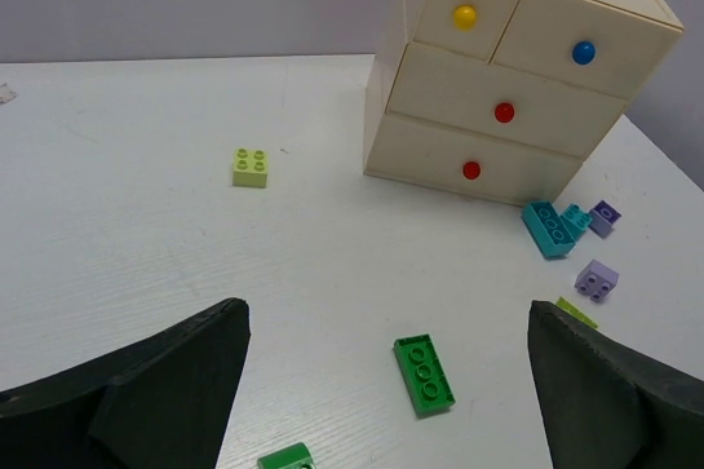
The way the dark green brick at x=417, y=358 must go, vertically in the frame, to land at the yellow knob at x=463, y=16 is up.
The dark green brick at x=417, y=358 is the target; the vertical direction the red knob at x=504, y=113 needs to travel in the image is down.
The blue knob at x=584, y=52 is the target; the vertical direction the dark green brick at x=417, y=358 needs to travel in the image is up.
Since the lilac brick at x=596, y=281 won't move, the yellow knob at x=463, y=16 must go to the right in the image to meet it.
